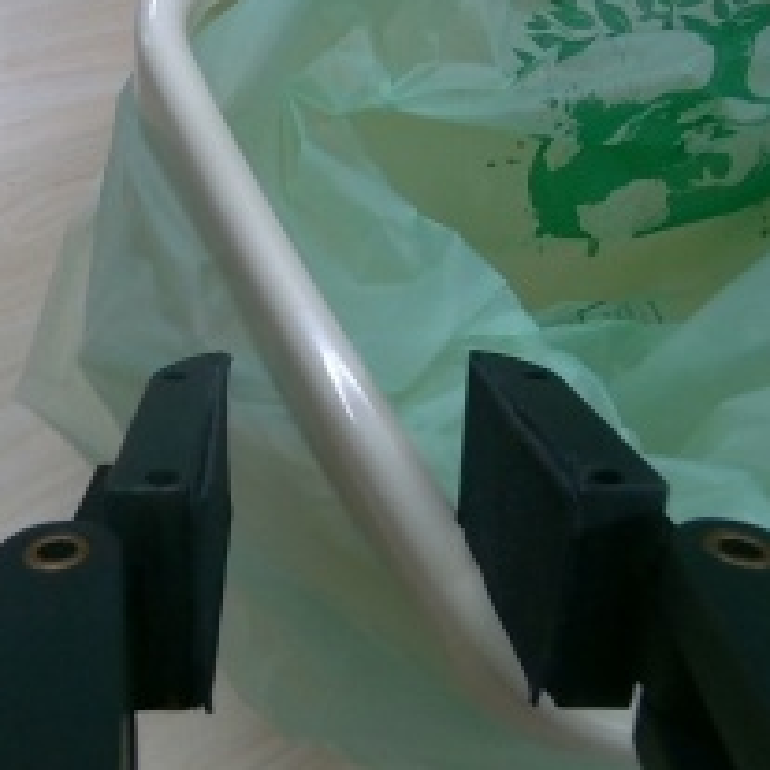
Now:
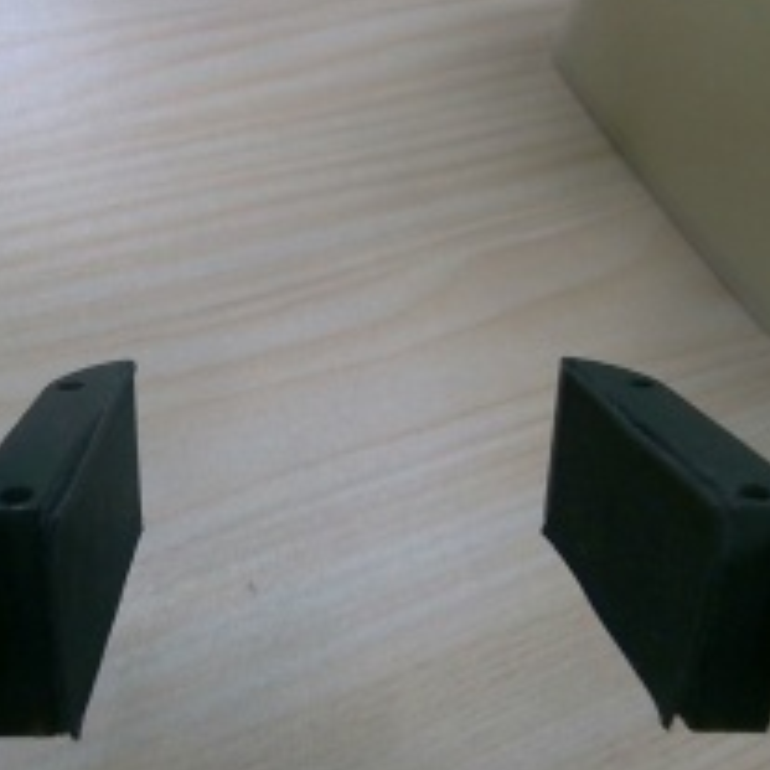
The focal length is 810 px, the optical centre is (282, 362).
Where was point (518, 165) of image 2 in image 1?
hidden
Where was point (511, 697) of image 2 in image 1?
out of view
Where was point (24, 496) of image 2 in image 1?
on the gripper
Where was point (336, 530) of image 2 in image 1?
out of view
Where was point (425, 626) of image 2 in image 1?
out of view
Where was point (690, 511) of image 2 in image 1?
on the gripper
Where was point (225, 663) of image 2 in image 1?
out of view
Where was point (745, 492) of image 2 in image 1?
on the gripper
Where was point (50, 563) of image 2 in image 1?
on the gripper
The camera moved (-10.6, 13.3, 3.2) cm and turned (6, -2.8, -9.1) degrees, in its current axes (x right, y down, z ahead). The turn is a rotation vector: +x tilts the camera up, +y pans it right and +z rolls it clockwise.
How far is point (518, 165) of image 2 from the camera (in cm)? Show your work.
Match in image 1: hidden, so can't triangulate
Depth by eye ~ 21.9 cm
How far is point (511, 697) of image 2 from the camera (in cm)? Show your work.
Match in image 1: out of view, so can't triangulate
Depth by eye ~ 14.3 cm
